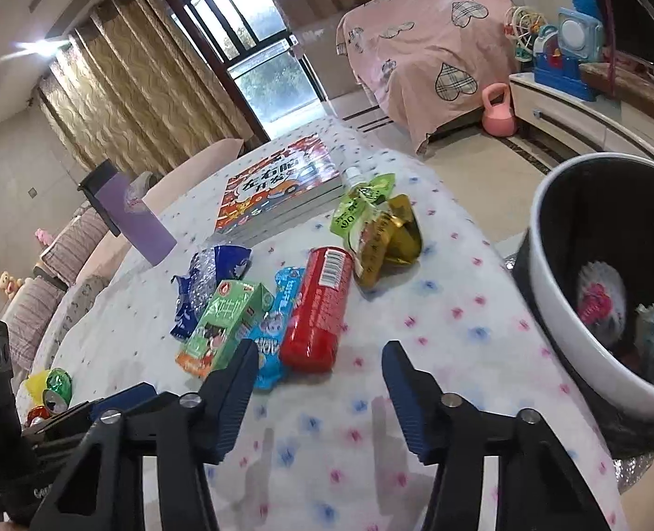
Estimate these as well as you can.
1. How far does the camera sit from the red tube at pixel <319, 311>?
Options: 17.6 cm | 32.1 cm | 9.6 cm | 58.6 cm
17.6 cm
2. What distance separates the bin at pixel <558, 325> from the camera?
Options: 10.6 cm | 27.0 cm | 17.0 cm
10.6 cm
3. What depth does the camera see the spot at <297, 183> at?
Options: 14.6 cm | 31.3 cm
31.3 cm
4. How long would a straight line from the red tube at pixel <319, 311> to the bin at pixel <558, 325> be?
Options: 7.7 cm | 14.0 cm | 4.3 cm
14.0 cm
